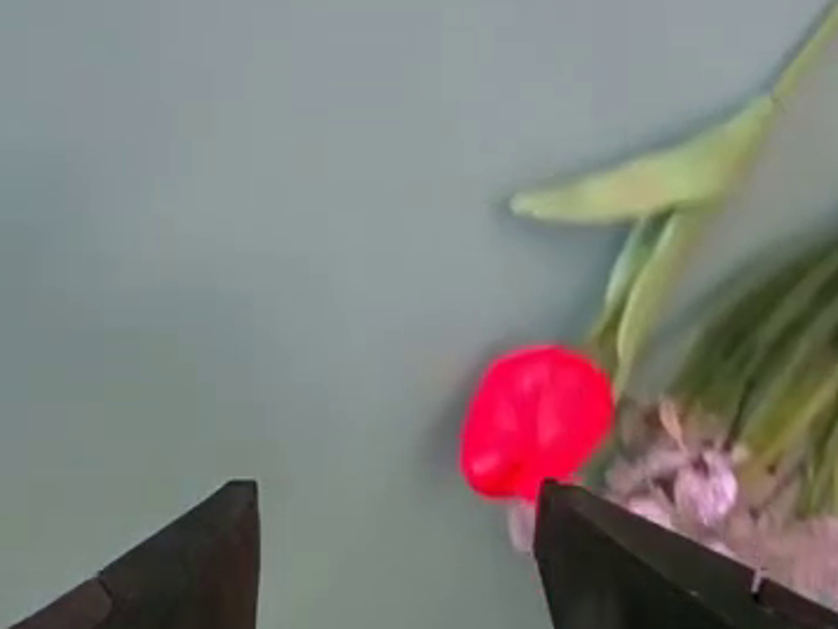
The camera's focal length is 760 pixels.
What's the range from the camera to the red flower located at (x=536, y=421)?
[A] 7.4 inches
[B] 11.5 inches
[A]
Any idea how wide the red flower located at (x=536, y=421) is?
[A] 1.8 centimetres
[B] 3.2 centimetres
[B]
